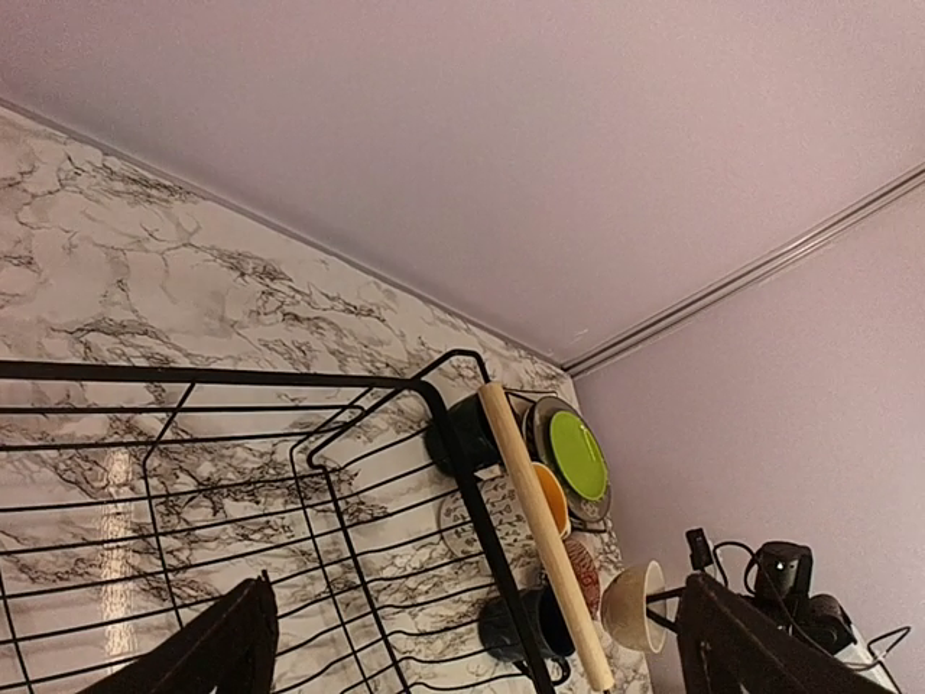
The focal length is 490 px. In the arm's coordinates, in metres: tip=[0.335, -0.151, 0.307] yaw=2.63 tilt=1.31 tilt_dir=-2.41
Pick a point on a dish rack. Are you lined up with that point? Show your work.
Dish rack: at (142, 505)
Where the gripper would land if lowered straight down: (137, 632)
Error right in the image ≈ -0.021 m
Error up in the image ≈ 0.092 m
Image right, in the arm's axes = (cos(yaw), sin(yaw)) = (cos(2.63), sin(2.63)) = (-0.872, 0.490)
Image up, in the arm's axes = (-sin(yaw), cos(yaw)) = (-0.490, -0.872)
Move = error right × image right + error up × image up = -0.021 × (-0.872, 0.490) + 0.092 × (-0.490, -0.872) = (-0.027, -0.091) m
New position = tip + move = (0.335, -0.151) + (-0.027, -0.091) = (0.308, -0.242) m
Distance to move = √((-0.027)² + (-0.091)²) = 0.095 m
Lined up (within 0.02 m)? 0.095 ≥ 0.02, so no
